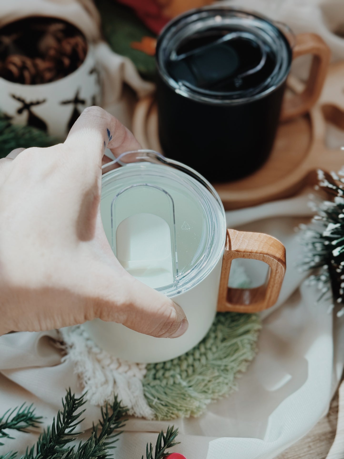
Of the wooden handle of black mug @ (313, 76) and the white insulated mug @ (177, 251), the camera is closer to the white insulated mug.
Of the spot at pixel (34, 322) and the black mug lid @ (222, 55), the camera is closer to the spot at pixel (34, 322).
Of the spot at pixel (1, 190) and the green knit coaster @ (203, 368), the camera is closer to the spot at pixel (1, 190).
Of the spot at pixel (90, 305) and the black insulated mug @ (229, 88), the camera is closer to the spot at pixel (90, 305).
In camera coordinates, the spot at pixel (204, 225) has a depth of 39cm.
